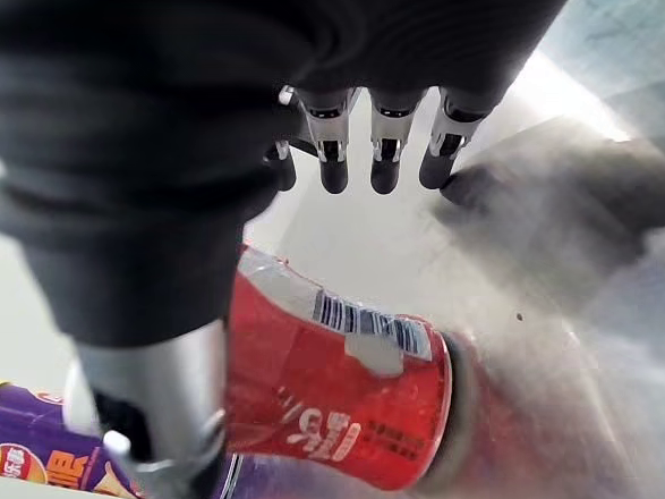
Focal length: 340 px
Q: From the camera, how far is pixel (642,109) in mm?
A: 102 mm or so.
Q: How far off is the gum canister near (346,390) from pixel (178,358) in mm?
A: Roughly 66 mm.
Q: From the camera, how far is the gum canister near (346,390) in mm?
A: Depth: 116 mm.
Q: I want to know how far pixel (332,67) is from the camera. Give it in mm.
A: I'd estimate 75 mm.
